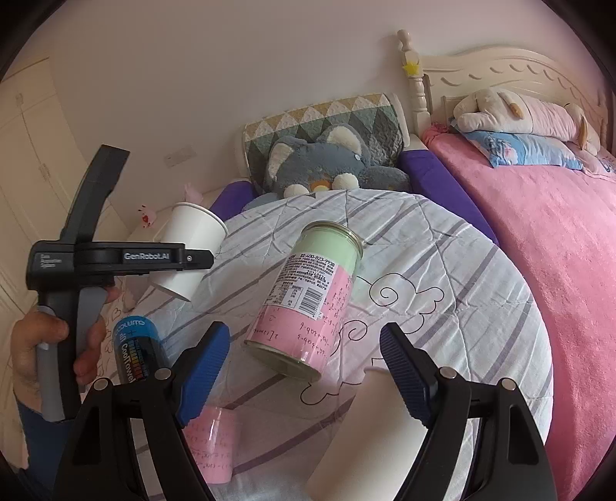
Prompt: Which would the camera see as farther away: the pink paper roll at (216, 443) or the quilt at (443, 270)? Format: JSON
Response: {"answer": "quilt"}

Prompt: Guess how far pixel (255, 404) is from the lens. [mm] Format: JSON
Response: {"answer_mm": 180}

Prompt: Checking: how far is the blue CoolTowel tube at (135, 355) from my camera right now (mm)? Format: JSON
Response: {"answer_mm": 180}

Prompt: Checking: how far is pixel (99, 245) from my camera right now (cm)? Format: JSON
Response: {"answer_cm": 10.6}

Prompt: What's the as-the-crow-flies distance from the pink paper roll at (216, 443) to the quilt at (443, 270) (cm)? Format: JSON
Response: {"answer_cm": 25.9}

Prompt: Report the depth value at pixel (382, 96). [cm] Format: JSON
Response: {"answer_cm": 78.9}

